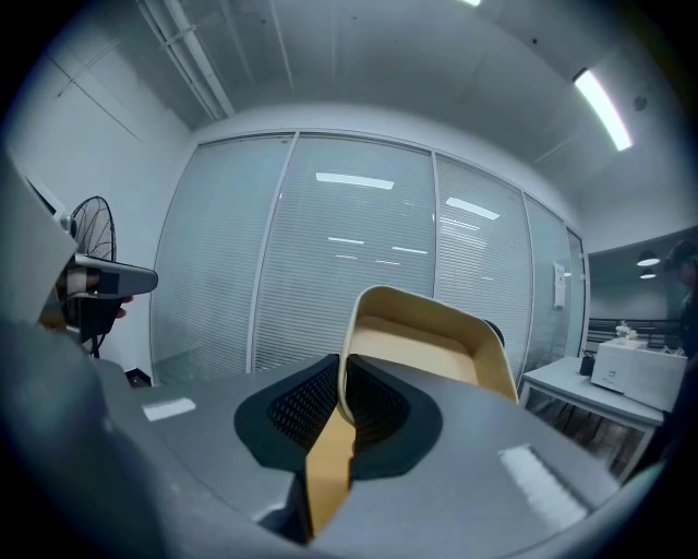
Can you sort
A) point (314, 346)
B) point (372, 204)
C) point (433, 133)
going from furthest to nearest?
point (433, 133) → point (372, 204) → point (314, 346)

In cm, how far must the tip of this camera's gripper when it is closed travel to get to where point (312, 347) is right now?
87.9

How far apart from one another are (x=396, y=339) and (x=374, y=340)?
0.022 meters

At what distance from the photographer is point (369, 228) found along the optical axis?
3.132 ft

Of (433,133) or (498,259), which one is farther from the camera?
(433,133)

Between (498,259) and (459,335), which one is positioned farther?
(498,259)

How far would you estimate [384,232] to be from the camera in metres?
0.954

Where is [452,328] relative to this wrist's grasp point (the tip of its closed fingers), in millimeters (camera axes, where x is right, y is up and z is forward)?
(117, -1, 46)

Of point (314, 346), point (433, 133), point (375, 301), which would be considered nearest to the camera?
point (375, 301)

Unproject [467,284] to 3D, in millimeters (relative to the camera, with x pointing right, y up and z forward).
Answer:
(777, -48, 934)

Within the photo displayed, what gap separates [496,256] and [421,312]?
1324 mm

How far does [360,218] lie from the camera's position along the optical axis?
96.0 centimetres

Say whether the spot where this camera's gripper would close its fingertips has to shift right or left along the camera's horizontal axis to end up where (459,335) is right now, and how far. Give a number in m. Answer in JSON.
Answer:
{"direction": "right", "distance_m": 0.129}

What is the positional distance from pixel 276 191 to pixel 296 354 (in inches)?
40.41

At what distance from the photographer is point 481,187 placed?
1.020m

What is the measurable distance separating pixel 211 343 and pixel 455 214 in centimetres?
186.1

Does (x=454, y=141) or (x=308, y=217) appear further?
(x=454, y=141)

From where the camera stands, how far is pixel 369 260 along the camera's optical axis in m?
0.938

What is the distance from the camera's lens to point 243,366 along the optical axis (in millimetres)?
858

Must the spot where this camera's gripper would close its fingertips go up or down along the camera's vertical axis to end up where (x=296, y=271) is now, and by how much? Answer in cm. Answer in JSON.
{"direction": "up", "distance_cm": 8.6}

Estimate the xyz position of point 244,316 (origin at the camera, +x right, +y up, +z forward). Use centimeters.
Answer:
(-62.5, -23.8, 89.8)

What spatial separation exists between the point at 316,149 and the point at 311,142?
0.090 meters

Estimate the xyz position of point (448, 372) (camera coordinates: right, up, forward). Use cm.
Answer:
(10.1, -9.6, 13.7)

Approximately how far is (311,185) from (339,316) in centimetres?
84.1

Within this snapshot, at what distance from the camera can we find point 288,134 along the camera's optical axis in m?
1.023

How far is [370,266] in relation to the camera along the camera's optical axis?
93.4cm

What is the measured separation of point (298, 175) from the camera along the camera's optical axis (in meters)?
0.985
